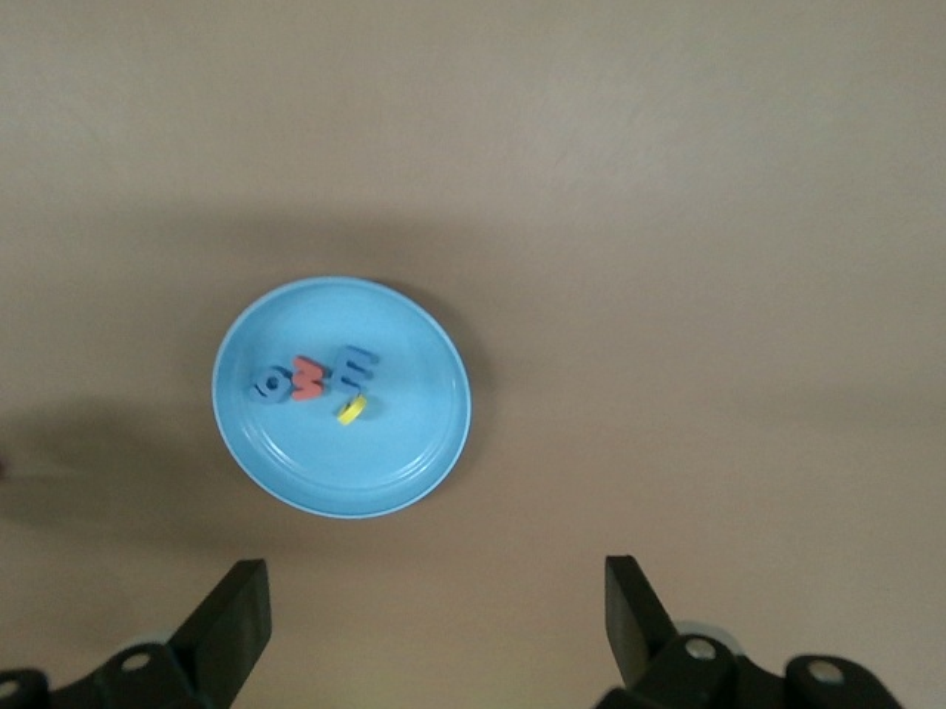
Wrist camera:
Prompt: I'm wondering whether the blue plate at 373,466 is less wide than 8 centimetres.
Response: no

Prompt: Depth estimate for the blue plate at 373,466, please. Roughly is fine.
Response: 47 centimetres

